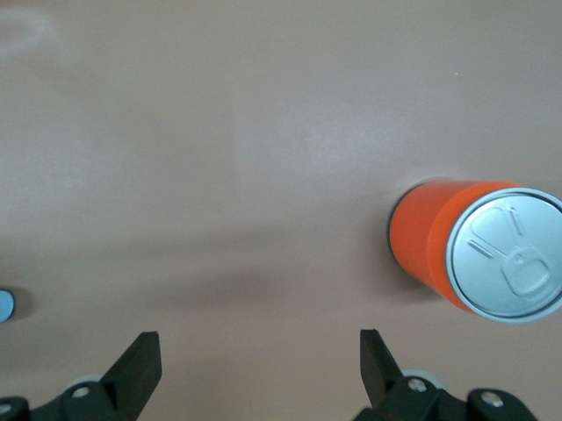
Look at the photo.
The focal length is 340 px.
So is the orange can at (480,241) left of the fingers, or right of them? Right
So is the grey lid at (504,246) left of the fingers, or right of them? Right
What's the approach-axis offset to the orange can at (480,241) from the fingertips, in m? 0.245 metres
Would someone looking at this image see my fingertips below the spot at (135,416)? No
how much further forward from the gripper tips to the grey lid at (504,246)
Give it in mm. 243 millimetres
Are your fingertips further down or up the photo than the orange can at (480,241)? Down
